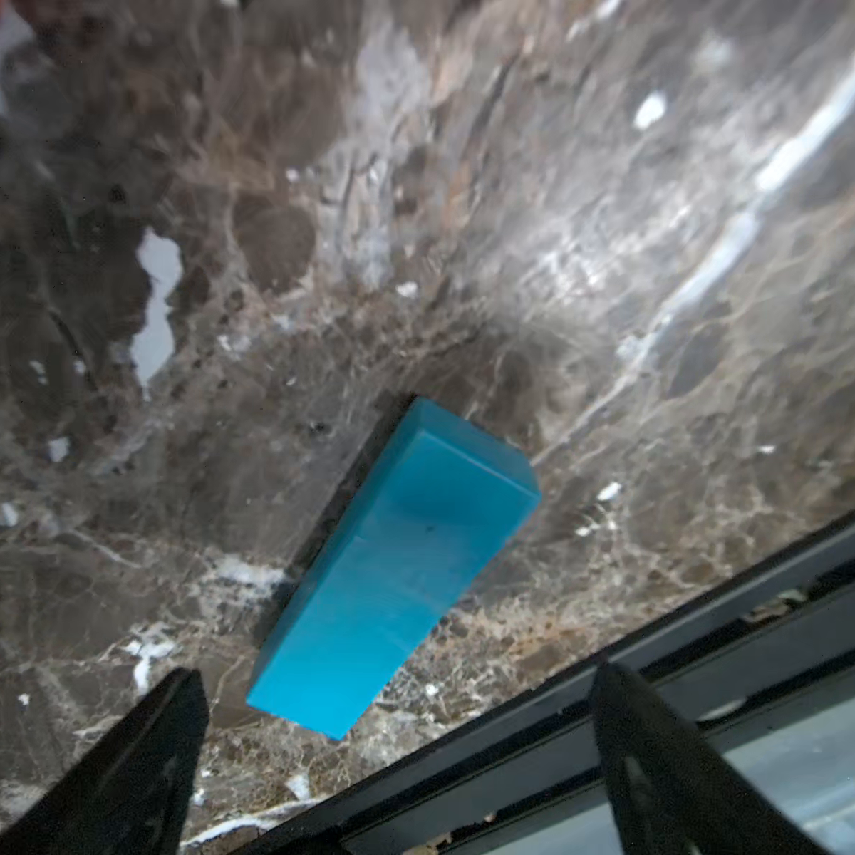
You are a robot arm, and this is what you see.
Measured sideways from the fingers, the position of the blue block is 1.1 cm to the right.
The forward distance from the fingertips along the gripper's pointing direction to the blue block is 1.6 cm.
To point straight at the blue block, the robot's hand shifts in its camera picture up.
